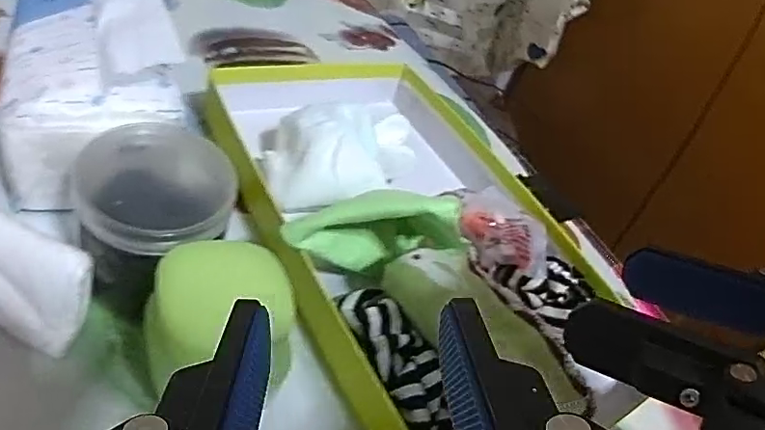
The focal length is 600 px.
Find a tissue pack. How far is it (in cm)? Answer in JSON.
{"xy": [60, 96], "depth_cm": 24.4}
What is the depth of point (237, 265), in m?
0.21
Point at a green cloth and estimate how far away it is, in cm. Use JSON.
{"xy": [354, 236], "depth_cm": 27.2}
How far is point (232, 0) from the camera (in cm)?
51.1
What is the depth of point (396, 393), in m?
0.22
